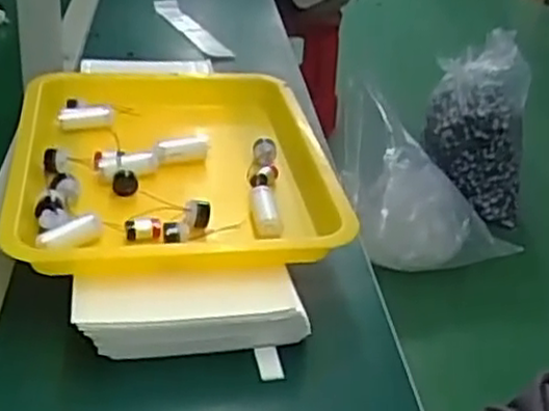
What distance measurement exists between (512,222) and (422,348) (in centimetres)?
57.2

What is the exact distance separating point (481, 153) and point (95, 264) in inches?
73.57

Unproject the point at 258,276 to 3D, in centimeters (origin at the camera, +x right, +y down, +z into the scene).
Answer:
(-1.2, 5.3, 57.4)

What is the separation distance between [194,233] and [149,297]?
0.077m

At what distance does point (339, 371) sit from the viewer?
568 mm

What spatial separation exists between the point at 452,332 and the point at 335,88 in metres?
0.975

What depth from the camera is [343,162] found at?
2.175 m

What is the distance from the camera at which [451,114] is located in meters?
2.189

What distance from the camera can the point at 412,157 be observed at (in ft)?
6.766

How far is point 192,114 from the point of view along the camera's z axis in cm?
82.1

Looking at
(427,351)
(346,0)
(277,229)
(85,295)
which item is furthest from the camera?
(346,0)

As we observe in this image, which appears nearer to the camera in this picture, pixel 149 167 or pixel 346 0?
pixel 149 167

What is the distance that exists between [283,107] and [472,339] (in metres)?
1.367

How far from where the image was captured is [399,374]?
581 millimetres

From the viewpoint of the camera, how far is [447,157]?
2.227 metres

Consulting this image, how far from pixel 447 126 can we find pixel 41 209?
68.50 inches

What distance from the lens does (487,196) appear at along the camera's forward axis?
2288mm

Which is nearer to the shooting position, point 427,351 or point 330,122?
point 427,351

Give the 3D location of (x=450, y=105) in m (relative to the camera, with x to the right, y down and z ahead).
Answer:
(0.513, -0.292, 2.217)

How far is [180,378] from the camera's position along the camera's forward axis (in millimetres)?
538

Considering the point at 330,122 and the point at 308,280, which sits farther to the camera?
the point at 330,122

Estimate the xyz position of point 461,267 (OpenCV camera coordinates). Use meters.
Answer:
(0.498, 0.165, 2.032)

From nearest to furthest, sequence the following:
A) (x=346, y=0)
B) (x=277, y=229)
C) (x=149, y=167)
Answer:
(x=277, y=229) → (x=149, y=167) → (x=346, y=0)
